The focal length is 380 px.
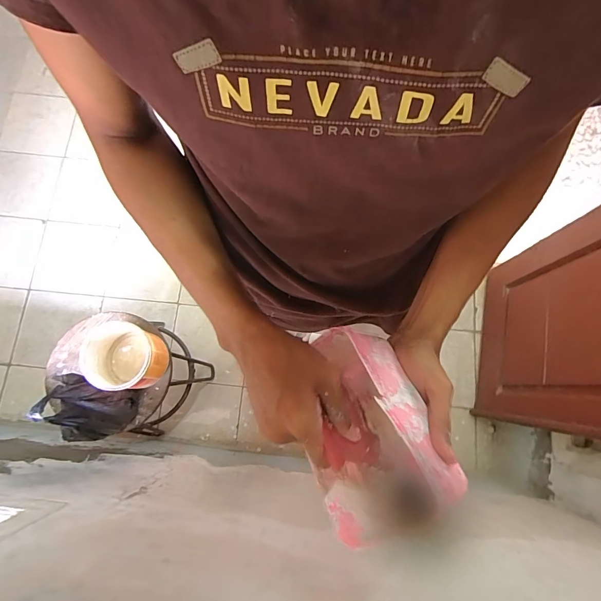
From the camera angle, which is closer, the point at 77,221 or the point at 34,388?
the point at 34,388

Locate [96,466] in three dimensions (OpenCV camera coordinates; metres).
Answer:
(-0.527, 0.429, 0.975)

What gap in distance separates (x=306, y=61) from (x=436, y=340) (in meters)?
0.289

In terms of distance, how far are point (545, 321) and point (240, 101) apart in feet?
3.899

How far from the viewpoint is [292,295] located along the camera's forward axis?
429mm

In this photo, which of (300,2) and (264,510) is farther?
(264,510)

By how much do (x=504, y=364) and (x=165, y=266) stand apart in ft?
4.481

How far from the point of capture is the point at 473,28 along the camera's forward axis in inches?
6.76

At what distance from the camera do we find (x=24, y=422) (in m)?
1.386

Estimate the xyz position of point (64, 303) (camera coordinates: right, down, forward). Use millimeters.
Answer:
(-939, 13, 1501)

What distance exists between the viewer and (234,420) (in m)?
1.426

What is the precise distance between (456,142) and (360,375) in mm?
268

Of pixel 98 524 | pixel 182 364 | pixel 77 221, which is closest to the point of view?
pixel 98 524

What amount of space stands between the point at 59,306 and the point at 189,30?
159.6 cm

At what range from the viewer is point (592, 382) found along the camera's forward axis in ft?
2.960

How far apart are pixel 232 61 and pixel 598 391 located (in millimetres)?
1051

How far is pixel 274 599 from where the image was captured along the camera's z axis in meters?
0.467

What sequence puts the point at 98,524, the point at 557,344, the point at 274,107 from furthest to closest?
the point at 557,344, the point at 98,524, the point at 274,107

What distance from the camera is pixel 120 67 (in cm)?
21.4

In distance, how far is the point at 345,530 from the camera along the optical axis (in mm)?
335

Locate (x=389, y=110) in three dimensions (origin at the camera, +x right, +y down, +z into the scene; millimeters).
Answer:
(50, -107, 212)

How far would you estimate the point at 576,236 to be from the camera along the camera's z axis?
1020mm

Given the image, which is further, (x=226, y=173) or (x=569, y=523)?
(x=569, y=523)
